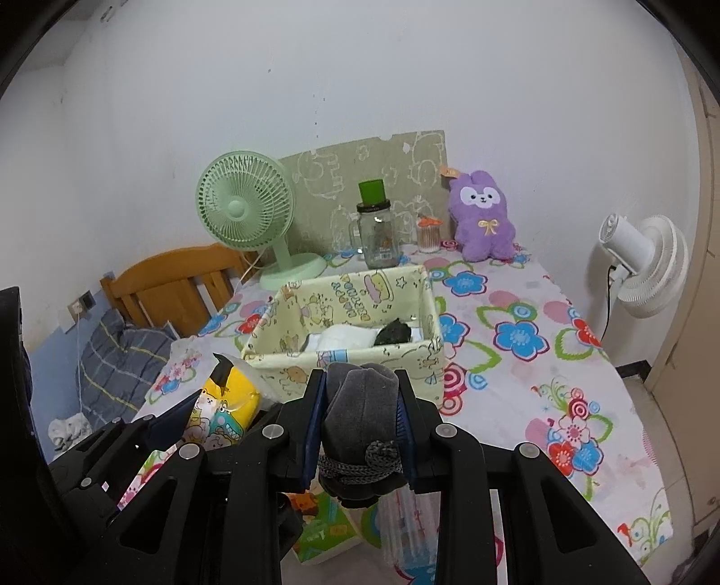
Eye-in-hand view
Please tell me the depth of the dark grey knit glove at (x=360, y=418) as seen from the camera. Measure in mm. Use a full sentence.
The camera sees the dark grey knit glove at (x=360, y=418) at a depth of 93 mm.

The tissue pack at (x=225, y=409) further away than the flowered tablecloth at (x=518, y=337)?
no

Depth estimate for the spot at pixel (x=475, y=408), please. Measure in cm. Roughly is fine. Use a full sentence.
Along the camera's viewing axis, the spot at pixel (x=475, y=408) is 26 cm out.

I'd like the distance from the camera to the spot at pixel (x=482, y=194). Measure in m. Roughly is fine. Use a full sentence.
From where the picture was taken, the spot at pixel (x=482, y=194) is about 0.52 m away.

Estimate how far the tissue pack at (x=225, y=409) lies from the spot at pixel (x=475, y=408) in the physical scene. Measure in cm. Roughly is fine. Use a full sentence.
The real-world distance between the spot at pixel (x=475, y=408) and the tissue pack at (x=225, y=409) is approximately 24 cm.

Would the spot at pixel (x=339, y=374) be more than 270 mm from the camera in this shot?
no

